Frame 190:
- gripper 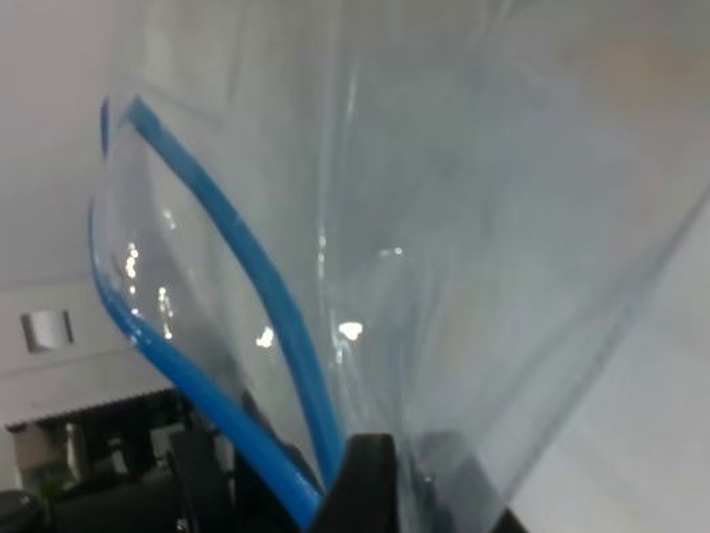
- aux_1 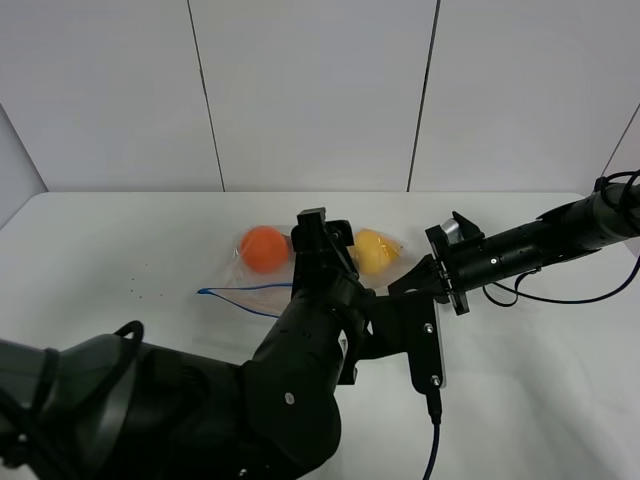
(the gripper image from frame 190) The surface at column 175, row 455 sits 0.664 metres from the camera.
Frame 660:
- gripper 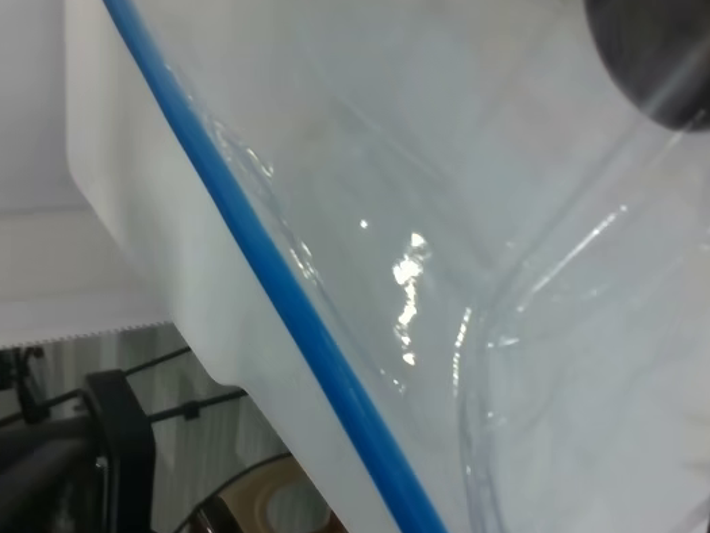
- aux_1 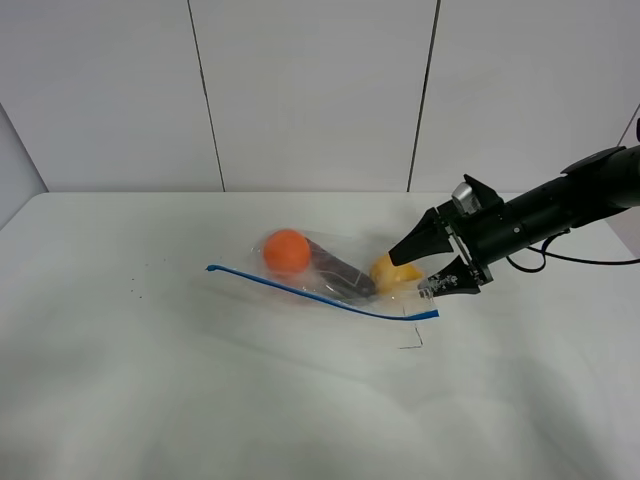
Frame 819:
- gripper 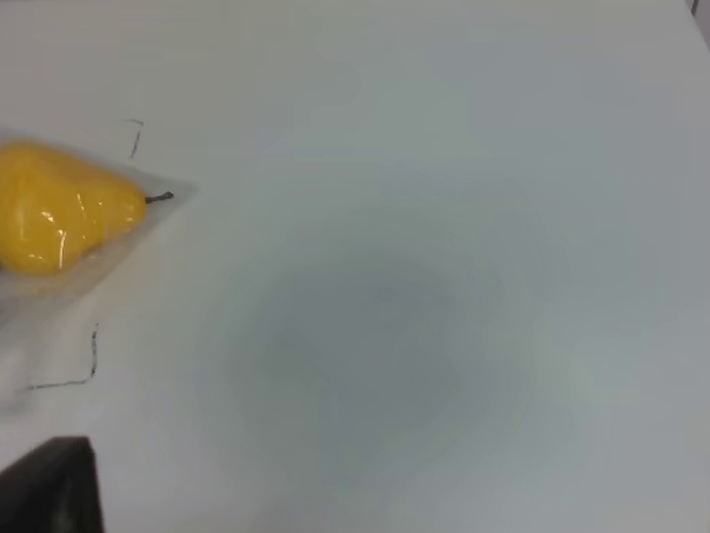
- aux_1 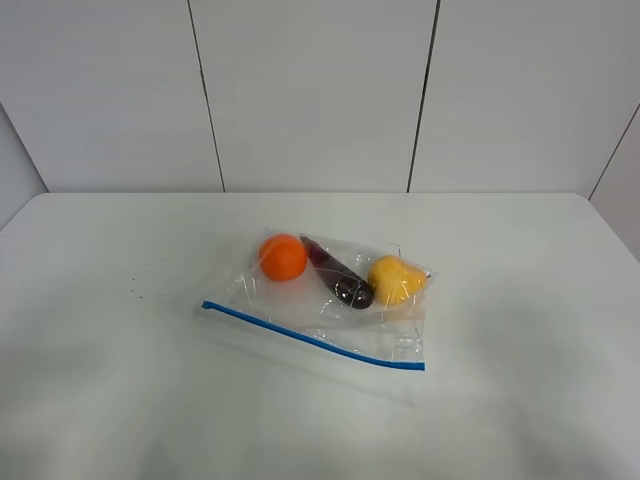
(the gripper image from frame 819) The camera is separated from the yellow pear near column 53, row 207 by 0.475 metres.
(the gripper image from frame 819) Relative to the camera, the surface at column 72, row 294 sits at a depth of 0.490 metres.
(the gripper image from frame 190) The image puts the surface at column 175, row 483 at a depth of 0.651 metres.
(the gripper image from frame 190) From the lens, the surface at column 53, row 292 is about 1.825 metres away.
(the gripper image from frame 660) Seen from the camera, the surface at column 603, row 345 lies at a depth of 0.278 metres.
